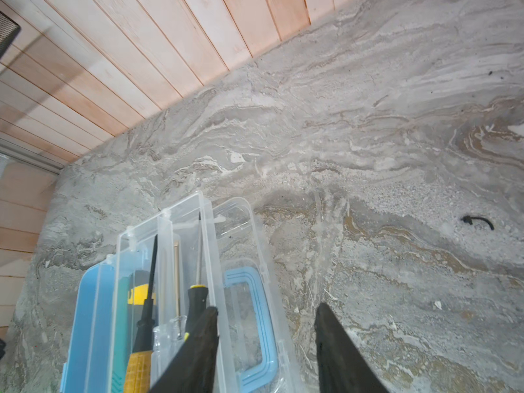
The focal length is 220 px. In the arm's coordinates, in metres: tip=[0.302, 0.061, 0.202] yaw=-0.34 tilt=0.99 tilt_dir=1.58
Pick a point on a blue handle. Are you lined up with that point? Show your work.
Blue handle: pixel (260, 374)
Spot straight below the gripper: (336, 307)
Offset right in the picture: about -0.095 m
Offset up in the picture: about -0.065 m
Picture right, in the arm's axes = (cos(yaw), sin(yaw)) = (cos(-0.34), sin(-0.34)) = (0.943, -0.333)
Picture up, in the arm's axes = (-sin(yaw), cos(yaw)) = (0.333, 0.943)
Move = offset right * picture right + offset up * picture up = -0.095 * (0.943, -0.333) + (-0.065) * (0.333, 0.943) = (-0.111, -0.030) m
New position = tip + move = (0.302, 0.061) + (-0.111, -0.030) = (0.191, 0.031) m
Distance to move = sqrt((-0.111)^2 + (-0.030)^2) = 0.115 m
Lined up (within 0.02 m)? 0.115 >= 0.02, so no
